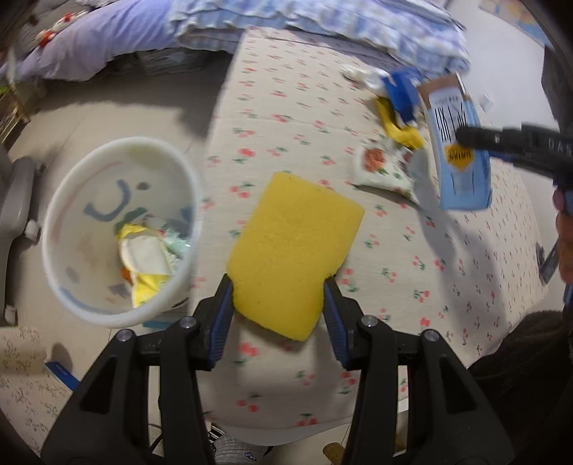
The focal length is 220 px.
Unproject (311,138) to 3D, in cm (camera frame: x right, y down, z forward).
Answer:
(3.3, -8.6, 20.4)

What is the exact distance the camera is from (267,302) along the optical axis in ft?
0.37

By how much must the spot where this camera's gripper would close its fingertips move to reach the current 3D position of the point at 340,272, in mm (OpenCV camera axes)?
(47, 0, 26)

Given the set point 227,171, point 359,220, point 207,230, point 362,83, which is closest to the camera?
point 359,220

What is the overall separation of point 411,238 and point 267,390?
0.575ft

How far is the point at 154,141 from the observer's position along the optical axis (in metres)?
0.19

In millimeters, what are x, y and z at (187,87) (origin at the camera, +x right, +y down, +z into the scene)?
(-333, -511, 651)

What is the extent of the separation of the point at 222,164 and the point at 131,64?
3.479 feet

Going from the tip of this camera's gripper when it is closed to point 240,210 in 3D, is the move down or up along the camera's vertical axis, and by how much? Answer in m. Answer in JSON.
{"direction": "up", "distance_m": 0.046}

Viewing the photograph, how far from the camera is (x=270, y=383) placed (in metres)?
0.12

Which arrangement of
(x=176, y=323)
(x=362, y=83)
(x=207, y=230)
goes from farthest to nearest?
1. (x=362, y=83)
2. (x=207, y=230)
3. (x=176, y=323)

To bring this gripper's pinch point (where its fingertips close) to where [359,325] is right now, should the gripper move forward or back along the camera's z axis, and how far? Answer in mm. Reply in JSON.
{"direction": "back", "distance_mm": 56}

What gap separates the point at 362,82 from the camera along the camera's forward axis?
27.4cm

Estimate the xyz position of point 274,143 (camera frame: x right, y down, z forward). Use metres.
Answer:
(-0.003, -0.076, 0.194)

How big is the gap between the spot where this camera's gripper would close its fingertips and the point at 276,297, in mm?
17

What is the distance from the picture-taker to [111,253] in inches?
10.41

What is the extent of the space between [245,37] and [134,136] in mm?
470

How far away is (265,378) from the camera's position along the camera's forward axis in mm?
119

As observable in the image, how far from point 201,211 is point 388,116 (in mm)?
240

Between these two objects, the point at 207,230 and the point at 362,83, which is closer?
the point at 207,230

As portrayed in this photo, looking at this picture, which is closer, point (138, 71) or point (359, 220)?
point (359, 220)

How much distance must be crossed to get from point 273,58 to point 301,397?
0.40 metres

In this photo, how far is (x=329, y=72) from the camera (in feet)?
0.88

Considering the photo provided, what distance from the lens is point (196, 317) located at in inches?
3.24

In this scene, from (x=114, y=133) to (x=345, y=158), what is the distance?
2.430 feet

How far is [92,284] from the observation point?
0.594 feet

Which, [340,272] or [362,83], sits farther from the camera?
[362,83]
